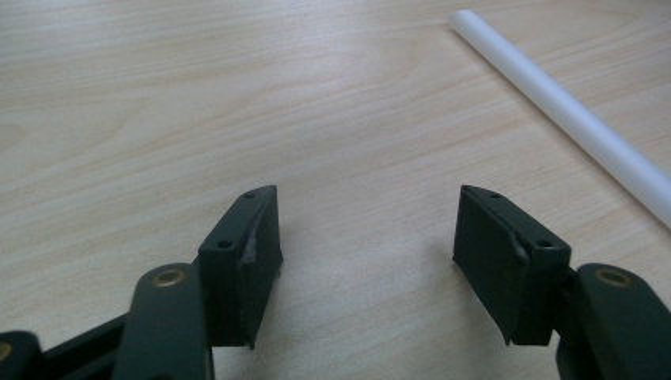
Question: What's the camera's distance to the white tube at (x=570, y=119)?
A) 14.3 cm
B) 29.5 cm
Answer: A) 14.3 cm

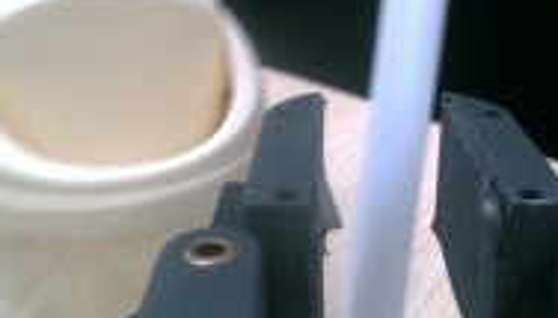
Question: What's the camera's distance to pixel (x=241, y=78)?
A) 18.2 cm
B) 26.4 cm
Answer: B) 26.4 cm

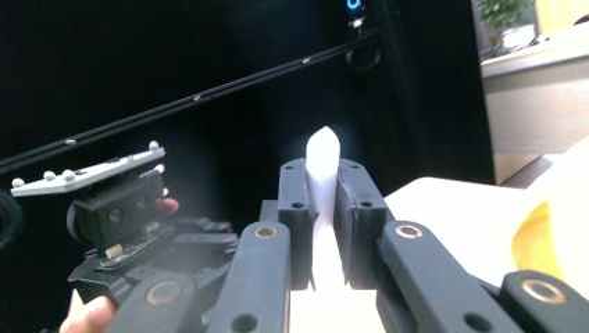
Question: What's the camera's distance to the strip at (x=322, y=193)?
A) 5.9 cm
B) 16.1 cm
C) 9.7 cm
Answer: C) 9.7 cm

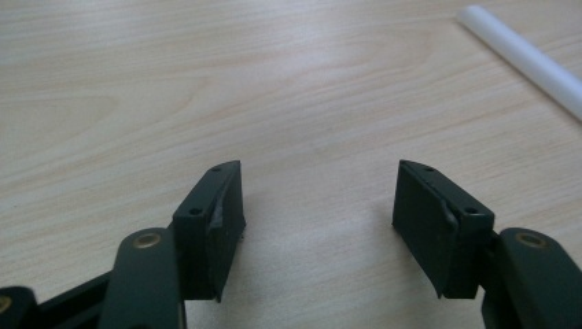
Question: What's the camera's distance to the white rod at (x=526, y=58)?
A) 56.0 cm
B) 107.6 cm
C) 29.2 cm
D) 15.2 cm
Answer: D) 15.2 cm

